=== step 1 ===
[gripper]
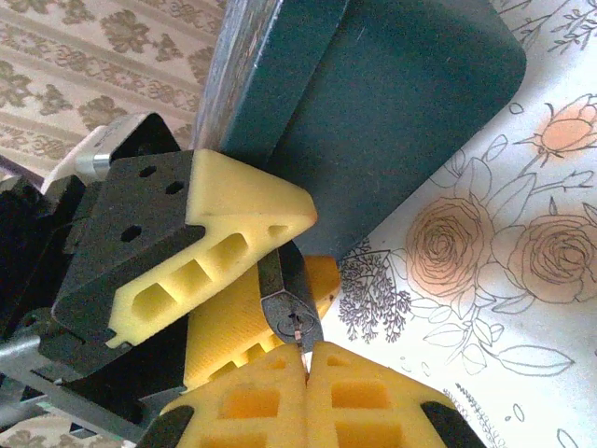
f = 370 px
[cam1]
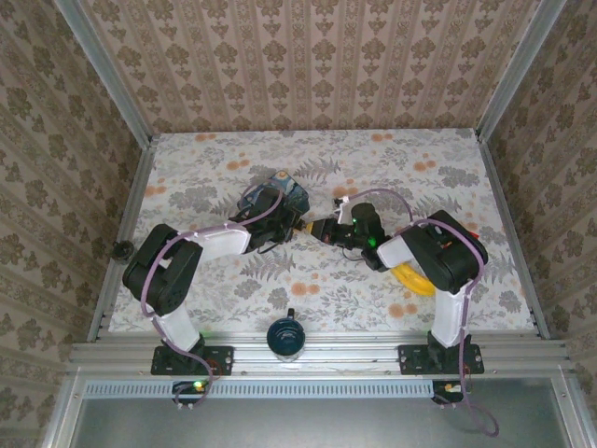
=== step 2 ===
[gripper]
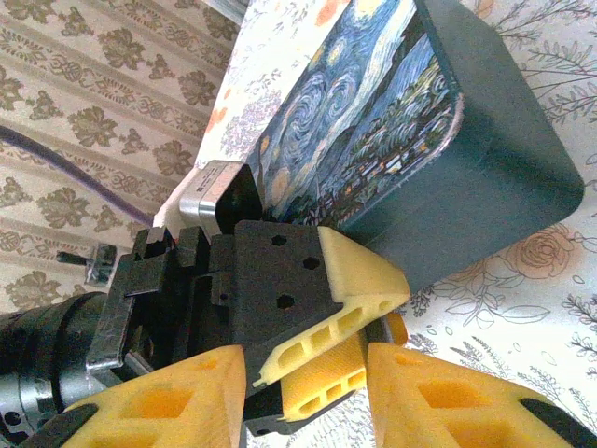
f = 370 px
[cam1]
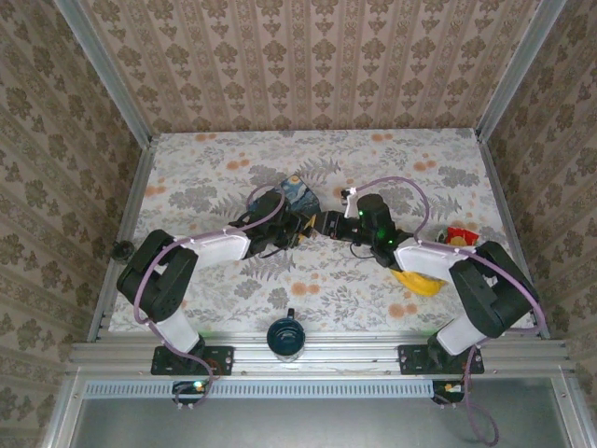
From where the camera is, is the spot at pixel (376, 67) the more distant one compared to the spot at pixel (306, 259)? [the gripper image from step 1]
No.

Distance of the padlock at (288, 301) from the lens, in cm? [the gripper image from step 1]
Approximately 9.7 centimeters.

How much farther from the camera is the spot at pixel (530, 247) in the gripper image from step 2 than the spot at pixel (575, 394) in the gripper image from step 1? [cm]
8.3 centimeters.

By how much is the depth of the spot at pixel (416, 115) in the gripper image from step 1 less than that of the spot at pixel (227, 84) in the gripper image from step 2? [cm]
49.0 centimeters.

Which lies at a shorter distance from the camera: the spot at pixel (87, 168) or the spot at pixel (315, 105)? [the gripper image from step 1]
The spot at pixel (315, 105).

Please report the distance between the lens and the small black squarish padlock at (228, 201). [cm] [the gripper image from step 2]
Approximately 18.5 centimeters.

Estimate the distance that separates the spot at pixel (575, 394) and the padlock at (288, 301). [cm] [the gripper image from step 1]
Approximately 7.9 centimeters.

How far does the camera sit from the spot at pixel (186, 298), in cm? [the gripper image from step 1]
Approximately 9.9 centimeters.

